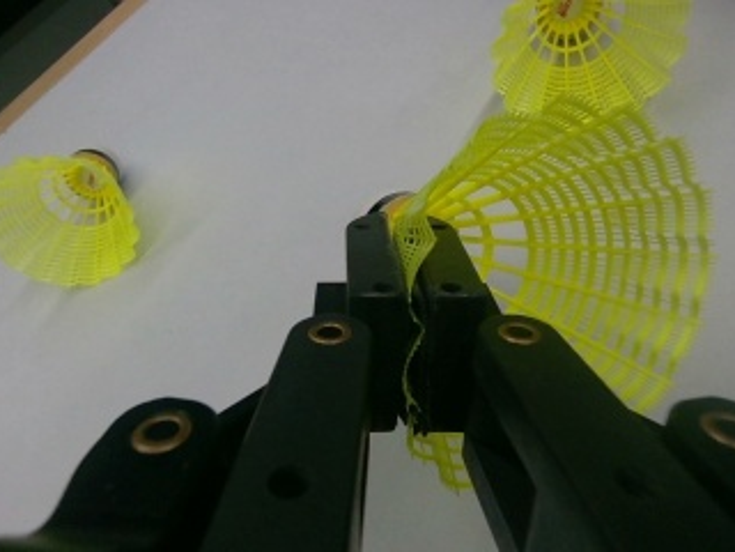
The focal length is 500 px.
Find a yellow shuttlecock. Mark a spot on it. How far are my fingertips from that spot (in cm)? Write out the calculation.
Where the fingertips would meet: at (408, 304), depth ≈ 11.2 cm
Yellow shuttlecock: at (53, 215), depth ≈ 23.8 cm
Ahead = object depth - fingertip depth = 23.8 - 11.2 = 12.6 cm
Right of the fingertips ≈ -15.8 cm
Down from the fingertips ≈ -3.5 cm
Distance = √(ahead² + right² + down²) = √(12.6² + (-15.8)² + (-3.5)²) = 20.5 cm
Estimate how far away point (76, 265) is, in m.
0.239
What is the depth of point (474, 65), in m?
0.239
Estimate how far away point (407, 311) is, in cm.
8.6
